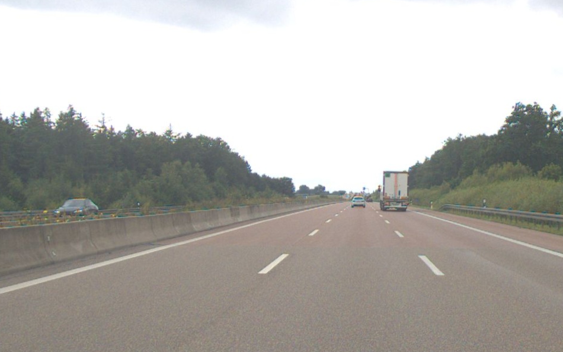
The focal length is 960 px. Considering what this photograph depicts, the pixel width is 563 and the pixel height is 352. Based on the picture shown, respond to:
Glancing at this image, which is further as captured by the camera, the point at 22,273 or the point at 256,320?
the point at 22,273

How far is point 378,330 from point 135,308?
380cm

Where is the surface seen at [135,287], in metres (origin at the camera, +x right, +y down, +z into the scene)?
(-2.40, 1.76, 16.22)

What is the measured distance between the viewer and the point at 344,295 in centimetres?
1477

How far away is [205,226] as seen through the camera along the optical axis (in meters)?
40.8

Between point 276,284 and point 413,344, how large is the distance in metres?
6.84

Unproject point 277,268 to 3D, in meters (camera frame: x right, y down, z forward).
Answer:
(-0.08, 1.84, 20.03)

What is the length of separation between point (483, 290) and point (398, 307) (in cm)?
286

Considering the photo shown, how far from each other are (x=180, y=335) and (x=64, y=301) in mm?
3925

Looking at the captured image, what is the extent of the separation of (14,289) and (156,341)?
20.4 feet

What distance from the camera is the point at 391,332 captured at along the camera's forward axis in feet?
35.6

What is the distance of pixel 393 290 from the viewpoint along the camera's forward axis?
51.0 feet

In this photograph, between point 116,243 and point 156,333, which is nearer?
point 156,333

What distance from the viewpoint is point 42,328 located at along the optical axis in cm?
1133

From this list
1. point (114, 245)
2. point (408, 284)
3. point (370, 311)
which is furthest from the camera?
point (114, 245)

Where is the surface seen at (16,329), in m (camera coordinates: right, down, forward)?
(-2.97, 1.66, 11.21)

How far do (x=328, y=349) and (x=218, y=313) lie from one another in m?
3.30

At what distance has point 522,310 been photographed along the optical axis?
12851 mm

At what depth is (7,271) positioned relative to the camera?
1825cm

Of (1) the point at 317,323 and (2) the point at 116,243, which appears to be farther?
(2) the point at 116,243

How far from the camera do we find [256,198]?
70.7 m

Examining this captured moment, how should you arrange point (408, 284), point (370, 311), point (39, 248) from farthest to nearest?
point (39, 248), point (408, 284), point (370, 311)

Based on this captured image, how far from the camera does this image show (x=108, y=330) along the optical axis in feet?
36.6
